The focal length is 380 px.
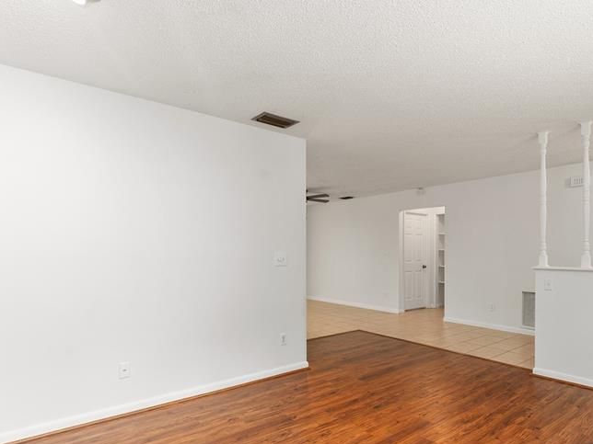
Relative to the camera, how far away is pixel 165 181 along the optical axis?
136 inches

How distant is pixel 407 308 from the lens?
7.47 m

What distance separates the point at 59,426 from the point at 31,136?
202 centimetres

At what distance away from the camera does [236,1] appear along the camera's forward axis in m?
2.04

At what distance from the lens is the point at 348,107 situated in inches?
128

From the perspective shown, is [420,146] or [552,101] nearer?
[552,101]

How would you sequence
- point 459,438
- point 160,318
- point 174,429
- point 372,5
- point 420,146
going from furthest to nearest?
1. point 420,146
2. point 160,318
3. point 174,429
4. point 459,438
5. point 372,5

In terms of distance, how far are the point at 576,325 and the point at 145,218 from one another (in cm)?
404

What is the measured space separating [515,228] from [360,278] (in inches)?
142

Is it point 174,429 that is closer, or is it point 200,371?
point 174,429

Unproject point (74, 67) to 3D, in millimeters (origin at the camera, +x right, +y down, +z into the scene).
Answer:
(-1421, -1000, 2904)

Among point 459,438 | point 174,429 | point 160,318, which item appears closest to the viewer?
point 459,438

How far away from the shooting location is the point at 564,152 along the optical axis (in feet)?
13.8

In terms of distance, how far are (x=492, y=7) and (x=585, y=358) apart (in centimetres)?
320

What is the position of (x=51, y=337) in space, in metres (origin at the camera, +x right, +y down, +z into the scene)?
(-1.67, 0.83, 2.93)

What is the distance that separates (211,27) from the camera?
2.28 metres

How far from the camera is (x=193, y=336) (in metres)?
3.45

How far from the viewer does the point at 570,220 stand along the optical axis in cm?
479

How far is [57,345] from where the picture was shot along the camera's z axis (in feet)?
9.65

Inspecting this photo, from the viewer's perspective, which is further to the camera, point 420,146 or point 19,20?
point 420,146

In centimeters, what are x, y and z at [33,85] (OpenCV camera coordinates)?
(-174, -90, 304)

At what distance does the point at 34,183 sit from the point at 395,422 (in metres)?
3.05

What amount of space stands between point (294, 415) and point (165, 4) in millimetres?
2751
